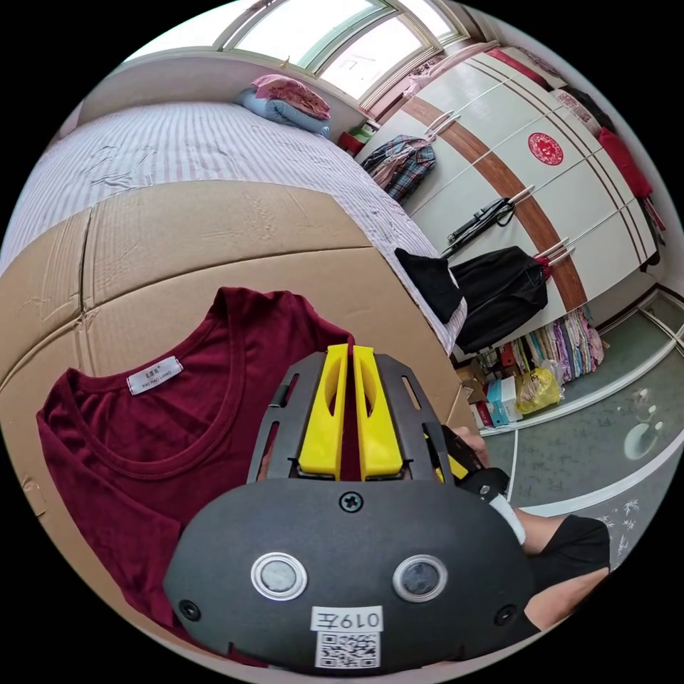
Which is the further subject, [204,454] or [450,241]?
[450,241]

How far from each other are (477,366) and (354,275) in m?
3.50

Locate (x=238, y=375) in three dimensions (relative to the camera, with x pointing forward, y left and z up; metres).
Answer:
(0.391, 0.230, -0.057)

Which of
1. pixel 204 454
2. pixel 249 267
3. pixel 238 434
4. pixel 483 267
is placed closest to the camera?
pixel 204 454

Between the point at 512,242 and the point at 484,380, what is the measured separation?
8.170ft

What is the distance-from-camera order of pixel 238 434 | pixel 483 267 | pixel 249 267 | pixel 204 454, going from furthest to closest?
pixel 483 267 > pixel 249 267 > pixel 238 434 > pixel 204 454

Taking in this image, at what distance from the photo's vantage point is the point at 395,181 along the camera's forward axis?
2503mm

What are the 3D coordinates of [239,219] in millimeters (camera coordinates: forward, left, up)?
(553, 365, 439)

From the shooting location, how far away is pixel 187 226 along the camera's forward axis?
1.394 ft

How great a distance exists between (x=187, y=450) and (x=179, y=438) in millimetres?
28

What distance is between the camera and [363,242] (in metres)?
0.98

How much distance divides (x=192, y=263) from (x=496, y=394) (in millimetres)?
3973

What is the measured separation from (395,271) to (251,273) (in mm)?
856

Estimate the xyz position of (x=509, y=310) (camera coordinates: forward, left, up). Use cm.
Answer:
(230.6, -234.4, 54.3)

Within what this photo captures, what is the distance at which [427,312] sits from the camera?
115.1cm

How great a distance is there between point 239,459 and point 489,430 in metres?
3.76

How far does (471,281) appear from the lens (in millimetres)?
2536

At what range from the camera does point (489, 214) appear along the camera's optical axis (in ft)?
6.86

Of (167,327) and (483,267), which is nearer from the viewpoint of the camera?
(167,327)

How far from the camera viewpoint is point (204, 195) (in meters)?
0.49

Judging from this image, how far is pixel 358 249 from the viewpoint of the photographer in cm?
91.6

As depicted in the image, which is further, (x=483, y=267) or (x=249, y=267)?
(x=483, y=267)

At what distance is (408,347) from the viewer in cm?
83.4
